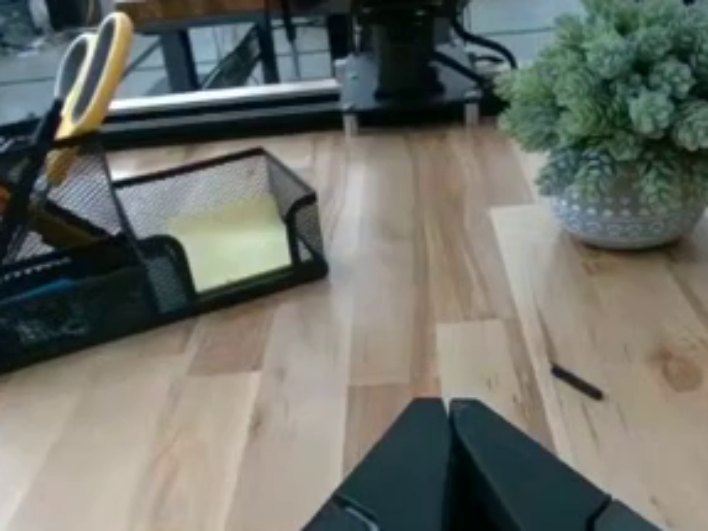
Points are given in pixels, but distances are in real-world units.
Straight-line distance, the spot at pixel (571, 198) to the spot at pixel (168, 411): 9.6 in.
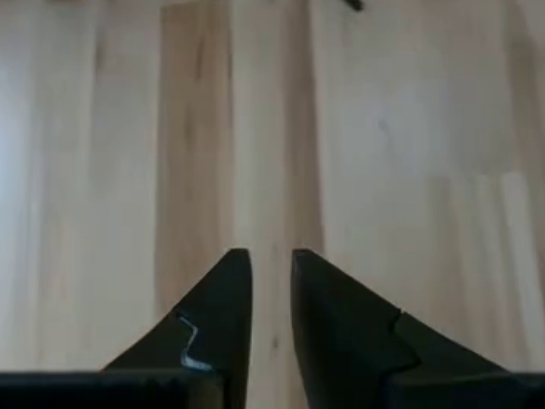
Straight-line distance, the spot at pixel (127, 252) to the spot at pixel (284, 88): 4.7 in.
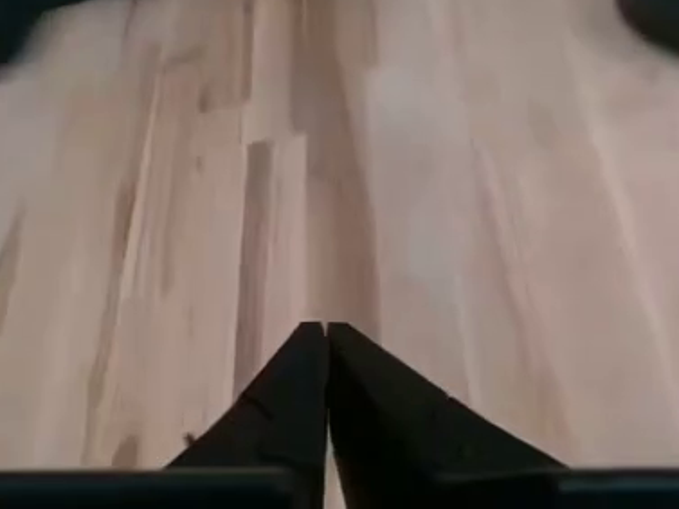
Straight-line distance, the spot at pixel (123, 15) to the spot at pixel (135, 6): 0.6 in.
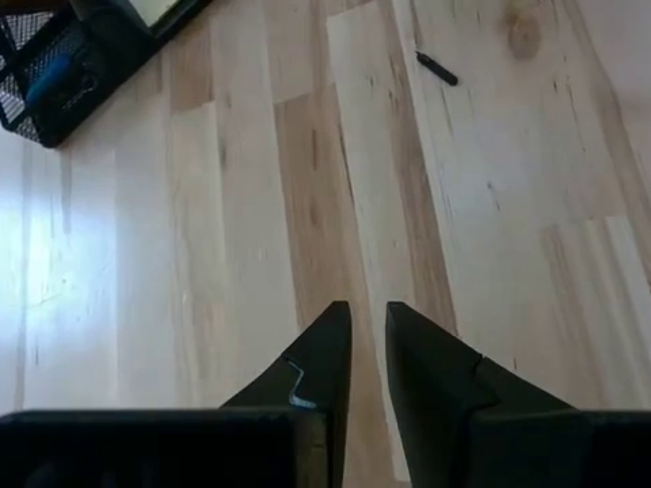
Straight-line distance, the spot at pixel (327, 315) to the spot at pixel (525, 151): 7.0 in.
